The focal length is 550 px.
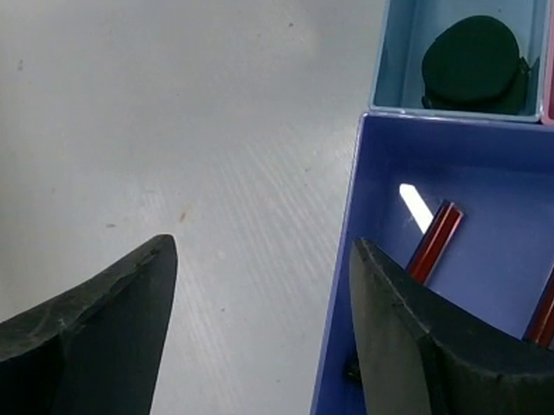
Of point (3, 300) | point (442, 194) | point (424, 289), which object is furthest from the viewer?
point (3, 300)

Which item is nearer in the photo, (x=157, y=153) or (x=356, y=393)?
(x=356, y=393)

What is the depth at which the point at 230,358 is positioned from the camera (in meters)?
0.324

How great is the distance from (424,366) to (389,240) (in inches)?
9.11

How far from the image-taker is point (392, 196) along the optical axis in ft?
1.008

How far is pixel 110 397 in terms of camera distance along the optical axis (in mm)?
100

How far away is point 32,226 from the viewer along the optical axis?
15.36 inches

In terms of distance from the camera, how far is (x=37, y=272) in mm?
381

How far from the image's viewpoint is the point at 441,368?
0.069 meters

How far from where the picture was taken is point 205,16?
38.1cm

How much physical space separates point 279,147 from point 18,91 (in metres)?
0.224

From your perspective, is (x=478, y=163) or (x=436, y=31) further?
(x=436, y=31)

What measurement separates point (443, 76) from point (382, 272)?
21.3 centimetres

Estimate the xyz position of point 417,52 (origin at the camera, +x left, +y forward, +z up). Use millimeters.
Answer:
(-83, 319, 91)

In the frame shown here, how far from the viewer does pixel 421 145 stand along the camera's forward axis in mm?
277

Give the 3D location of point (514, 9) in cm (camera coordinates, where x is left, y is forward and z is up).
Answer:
(-13.6, 30.8, 11.4)

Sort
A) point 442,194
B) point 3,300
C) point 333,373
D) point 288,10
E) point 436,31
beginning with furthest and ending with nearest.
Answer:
point 3,300
point 288,10
point 436,31
point 442,194
point 333,373

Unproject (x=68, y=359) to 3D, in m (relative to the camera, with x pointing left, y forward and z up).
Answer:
(0.030, 0.080, -0.022)

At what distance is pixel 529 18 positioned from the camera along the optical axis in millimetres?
304

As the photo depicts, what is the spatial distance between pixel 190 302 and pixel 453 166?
0.572 feet

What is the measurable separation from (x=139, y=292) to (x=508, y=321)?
21.9 centimetres

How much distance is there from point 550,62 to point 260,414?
0.232m

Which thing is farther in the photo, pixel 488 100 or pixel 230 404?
pixel 230 404
